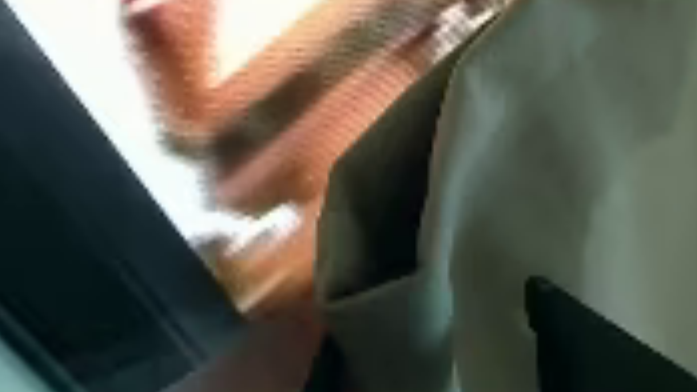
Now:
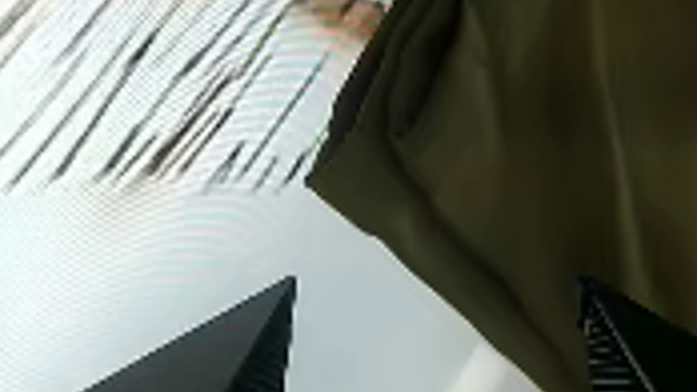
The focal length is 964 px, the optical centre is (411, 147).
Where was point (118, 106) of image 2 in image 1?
out of view
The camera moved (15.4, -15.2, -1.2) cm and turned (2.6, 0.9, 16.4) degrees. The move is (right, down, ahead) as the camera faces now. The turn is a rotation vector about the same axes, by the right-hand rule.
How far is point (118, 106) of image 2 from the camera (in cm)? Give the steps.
In image 1: out of view, so can't triangulate
Depth: about 21.1 cm
